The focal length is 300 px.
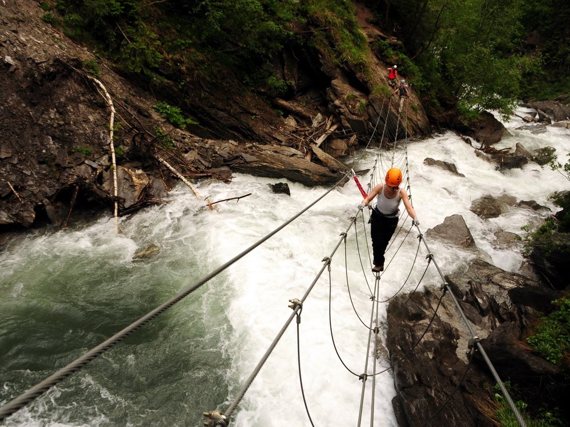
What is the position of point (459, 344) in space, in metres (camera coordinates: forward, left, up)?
(4.15, -2.43, -1.83)

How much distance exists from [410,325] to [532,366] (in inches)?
55.3

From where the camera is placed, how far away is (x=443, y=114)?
1360 centimetres

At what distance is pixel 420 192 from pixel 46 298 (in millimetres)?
8784

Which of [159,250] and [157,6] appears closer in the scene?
[159,250]

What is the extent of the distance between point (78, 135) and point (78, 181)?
1.11 meters

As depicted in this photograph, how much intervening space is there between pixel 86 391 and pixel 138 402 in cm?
61

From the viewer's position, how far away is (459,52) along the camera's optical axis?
13529 mm

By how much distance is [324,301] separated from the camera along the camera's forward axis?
5.00 meters

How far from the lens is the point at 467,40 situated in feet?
43.9

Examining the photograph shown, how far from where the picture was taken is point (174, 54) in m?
8.73

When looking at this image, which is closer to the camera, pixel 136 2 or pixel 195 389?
pixel 195 389

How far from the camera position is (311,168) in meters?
8.40

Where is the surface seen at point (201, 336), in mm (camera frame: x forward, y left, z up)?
(4245, 1177, -1732)

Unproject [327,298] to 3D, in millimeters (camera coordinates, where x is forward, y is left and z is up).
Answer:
(5070, -729, -1443)

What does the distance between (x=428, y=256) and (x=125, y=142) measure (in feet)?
21.4

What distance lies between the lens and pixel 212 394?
143 inches

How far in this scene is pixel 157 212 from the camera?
21.0 feet

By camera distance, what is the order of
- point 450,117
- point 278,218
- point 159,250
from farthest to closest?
point 450,117 > point 278,218 > point 159,250

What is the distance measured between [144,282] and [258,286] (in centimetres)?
186

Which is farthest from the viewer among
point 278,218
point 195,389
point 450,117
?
point 450,117

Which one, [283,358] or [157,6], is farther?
[157,6]

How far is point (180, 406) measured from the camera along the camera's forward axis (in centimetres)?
348
